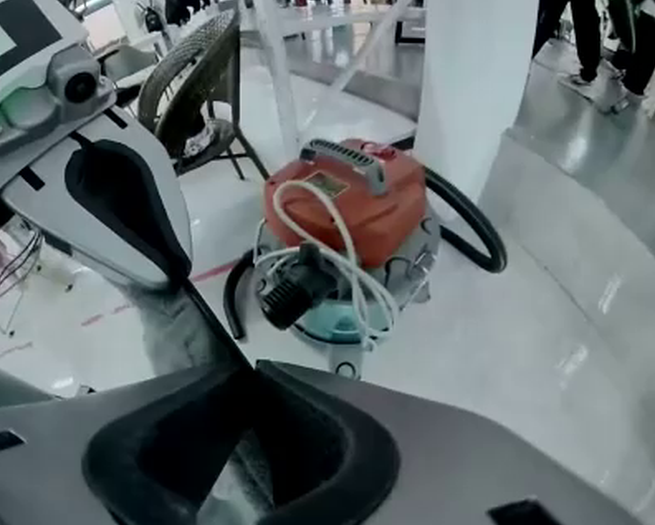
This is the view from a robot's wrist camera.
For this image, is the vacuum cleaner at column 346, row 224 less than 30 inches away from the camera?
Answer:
Yes.
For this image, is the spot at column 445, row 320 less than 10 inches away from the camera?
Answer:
No.
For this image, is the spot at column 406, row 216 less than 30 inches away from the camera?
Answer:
Yes.
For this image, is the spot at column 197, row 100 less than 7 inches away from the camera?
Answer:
No.
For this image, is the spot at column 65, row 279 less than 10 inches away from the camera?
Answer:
No.
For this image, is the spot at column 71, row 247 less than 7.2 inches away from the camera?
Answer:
Yes.
